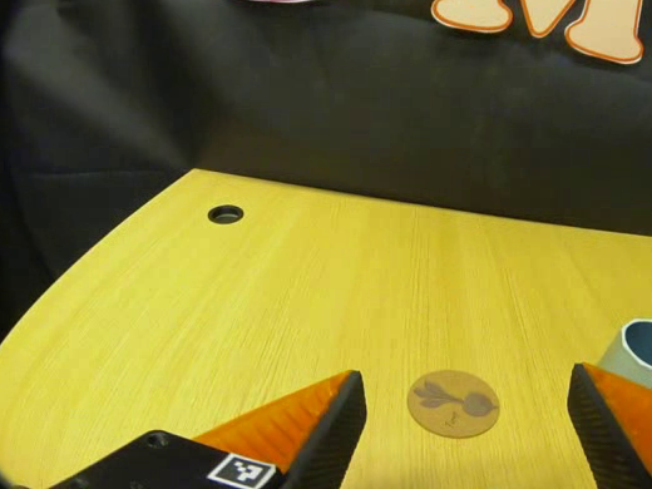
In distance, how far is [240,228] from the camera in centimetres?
55.8

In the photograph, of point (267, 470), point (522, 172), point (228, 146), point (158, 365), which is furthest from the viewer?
point (228, 146)

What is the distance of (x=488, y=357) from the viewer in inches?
14.07

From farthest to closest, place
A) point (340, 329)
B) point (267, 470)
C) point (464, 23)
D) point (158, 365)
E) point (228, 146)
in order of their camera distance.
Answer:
point (228, 146)
point (464, 23)
point (340, 329)
point (158, 365)
point (267, 470)

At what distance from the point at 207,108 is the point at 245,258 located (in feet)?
1.099

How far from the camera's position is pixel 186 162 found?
28.76 inches

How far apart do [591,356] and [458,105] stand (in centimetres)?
45.2

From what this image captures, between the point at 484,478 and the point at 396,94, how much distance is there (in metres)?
0.571

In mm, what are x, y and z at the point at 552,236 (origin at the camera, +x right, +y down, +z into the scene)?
(377, -12, 596)

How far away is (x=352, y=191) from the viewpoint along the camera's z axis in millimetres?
698

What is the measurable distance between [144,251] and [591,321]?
566 millimetres

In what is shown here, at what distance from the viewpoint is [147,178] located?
28.78 inches

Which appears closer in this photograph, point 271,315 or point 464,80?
point 271,315

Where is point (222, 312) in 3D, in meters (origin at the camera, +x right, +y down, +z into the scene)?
(-0.112, 0.079, 0.408)

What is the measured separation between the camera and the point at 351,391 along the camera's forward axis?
0.457 feet

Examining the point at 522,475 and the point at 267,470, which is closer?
the point at 267,470

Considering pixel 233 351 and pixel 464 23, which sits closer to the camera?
pixel 233 351

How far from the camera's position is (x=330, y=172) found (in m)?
0.681

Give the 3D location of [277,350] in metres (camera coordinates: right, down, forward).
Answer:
(-0.051, 0.111, 0.367)

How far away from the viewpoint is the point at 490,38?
0.479 metres

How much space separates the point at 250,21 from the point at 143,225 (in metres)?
0.369

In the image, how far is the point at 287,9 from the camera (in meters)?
0.510

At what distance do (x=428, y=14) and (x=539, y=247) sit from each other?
0.445 m
